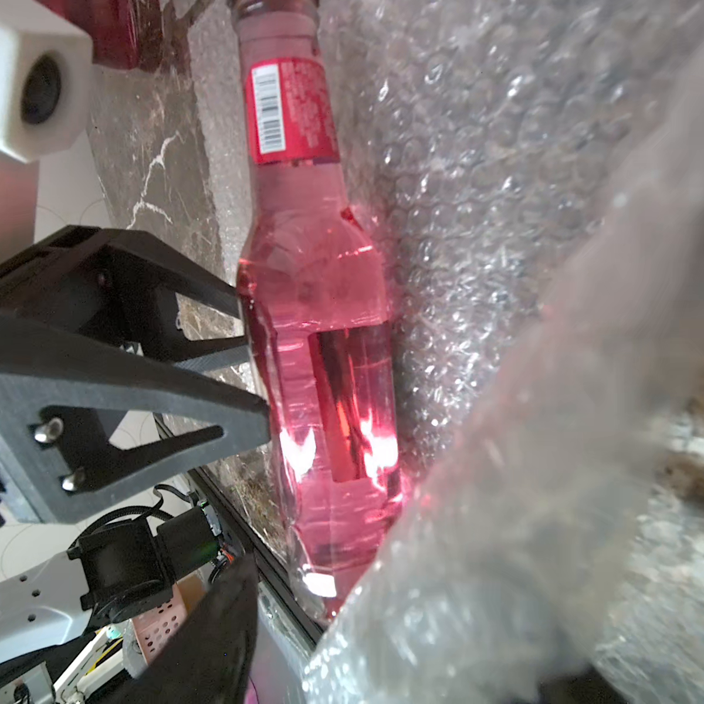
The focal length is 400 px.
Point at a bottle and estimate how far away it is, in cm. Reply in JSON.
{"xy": [312, 289], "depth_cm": 12.7}
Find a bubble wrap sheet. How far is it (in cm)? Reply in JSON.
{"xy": [575, 145], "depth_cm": 9.5}
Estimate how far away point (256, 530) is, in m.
0.40
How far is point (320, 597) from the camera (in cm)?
15.9
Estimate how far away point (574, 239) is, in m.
0.10
